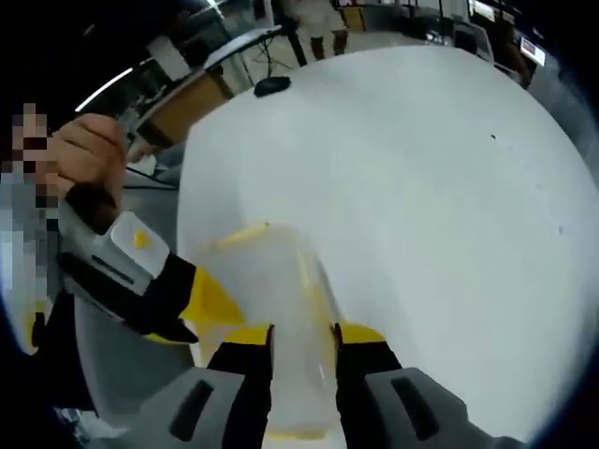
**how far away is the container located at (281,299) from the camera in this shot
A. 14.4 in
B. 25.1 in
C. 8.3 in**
C

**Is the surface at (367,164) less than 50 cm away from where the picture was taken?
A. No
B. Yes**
B

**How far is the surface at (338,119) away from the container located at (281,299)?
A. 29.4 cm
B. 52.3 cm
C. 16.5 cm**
A

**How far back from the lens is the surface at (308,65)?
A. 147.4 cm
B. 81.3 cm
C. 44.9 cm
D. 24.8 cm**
C

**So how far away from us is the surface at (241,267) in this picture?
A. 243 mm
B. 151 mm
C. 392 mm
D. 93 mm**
A

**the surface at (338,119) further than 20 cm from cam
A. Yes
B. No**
A

